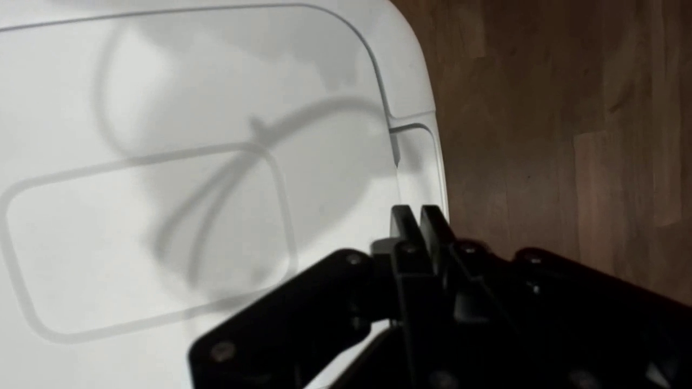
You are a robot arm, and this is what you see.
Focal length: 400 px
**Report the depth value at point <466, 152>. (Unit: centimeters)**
~93.4 cm.

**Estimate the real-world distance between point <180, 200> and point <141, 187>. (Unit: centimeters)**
~2.3 cm.

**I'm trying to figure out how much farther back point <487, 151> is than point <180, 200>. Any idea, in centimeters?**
~70.1 cm.

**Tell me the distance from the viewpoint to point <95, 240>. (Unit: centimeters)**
~23.8 cm.

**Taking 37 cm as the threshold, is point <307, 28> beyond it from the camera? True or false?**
False.

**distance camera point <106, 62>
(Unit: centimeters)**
~23.1 cm.

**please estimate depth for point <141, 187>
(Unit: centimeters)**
~24.0 cm.

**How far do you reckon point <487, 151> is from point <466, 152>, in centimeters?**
~5.6 cm.

